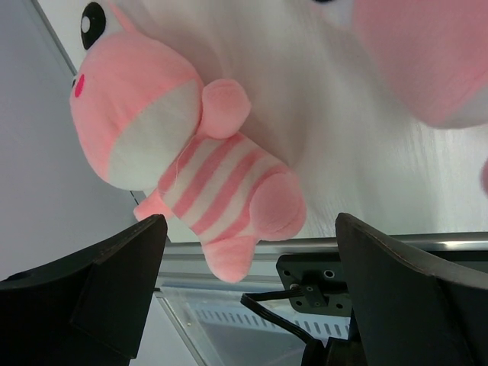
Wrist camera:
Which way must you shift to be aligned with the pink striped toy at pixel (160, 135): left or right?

left

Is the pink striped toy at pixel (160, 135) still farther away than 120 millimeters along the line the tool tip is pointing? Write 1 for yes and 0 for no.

0

